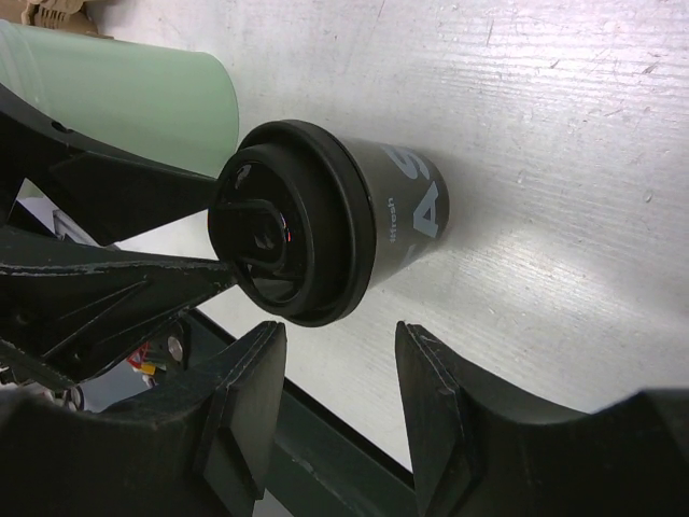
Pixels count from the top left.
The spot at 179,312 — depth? 18.6 centimetres
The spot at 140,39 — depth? 41.0 centimetres
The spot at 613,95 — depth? 17.8 centimetres
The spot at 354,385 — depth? 31.8 centimetres
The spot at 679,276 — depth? 17.6 centimetres
